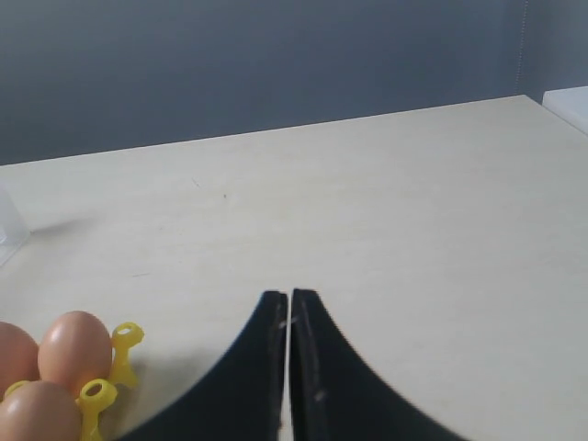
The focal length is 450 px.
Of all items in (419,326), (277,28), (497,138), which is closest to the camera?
(419,326)

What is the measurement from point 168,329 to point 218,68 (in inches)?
20.62

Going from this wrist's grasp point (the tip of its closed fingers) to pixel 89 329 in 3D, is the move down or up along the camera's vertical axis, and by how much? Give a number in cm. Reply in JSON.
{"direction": "down", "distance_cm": 4.8}

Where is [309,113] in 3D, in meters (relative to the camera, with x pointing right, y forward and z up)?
(0.028, 0.803, 0.156)

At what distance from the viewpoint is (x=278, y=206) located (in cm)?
47.6

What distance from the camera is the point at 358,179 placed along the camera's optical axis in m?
0.500

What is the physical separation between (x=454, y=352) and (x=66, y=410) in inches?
9.35

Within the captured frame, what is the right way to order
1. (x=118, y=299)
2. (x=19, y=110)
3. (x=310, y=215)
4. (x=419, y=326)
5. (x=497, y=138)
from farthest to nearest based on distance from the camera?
(x=19, y=110)
(x=497, y=138)
(x=310, y=215)
(x=118, y=299)
(x=419, y=326)

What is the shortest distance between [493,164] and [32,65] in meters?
0.753

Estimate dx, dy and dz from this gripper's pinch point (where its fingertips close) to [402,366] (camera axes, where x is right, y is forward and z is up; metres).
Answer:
(0.073, 0.181, -0.077)

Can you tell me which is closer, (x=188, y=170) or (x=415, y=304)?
(x=415, y=304)

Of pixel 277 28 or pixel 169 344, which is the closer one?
pixel 169 344

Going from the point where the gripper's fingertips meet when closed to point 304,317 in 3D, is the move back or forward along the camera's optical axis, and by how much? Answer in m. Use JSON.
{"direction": "back", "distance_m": 0.021}

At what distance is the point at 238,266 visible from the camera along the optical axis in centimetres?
40.4

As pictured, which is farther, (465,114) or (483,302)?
(465,114)

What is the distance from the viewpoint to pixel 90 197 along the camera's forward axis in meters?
0.544

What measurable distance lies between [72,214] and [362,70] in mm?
493

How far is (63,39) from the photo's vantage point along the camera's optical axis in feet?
2.482

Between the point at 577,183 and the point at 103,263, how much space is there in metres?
0.461

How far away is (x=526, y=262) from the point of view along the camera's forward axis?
364 millimetres

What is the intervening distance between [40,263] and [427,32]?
2.046 ft

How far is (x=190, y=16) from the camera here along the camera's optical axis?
2.371 ft

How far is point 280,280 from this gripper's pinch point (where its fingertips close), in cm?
26.5

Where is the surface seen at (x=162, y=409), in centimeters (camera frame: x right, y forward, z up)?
(-8.5, 29.8, -13.5)

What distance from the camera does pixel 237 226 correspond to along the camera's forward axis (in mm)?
456

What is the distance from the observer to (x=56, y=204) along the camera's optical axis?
542 mm

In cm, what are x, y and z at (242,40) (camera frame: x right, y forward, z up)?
(-8.3, 73.8, 26.1)
